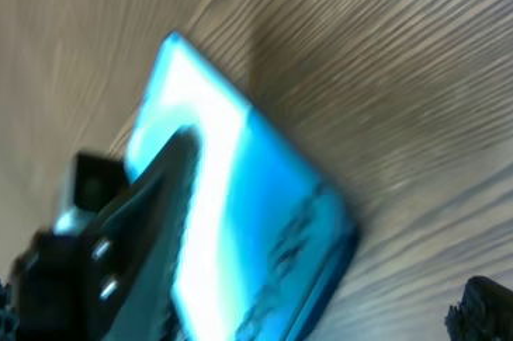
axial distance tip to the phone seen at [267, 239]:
1 in.
